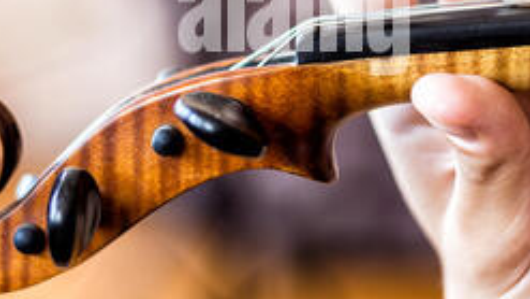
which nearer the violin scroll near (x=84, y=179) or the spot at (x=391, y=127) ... the violin scroll near (x=84, y=179)
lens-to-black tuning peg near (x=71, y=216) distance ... 29.6 centimetres
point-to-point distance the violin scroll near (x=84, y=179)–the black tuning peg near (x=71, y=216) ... 1.2 centimetres
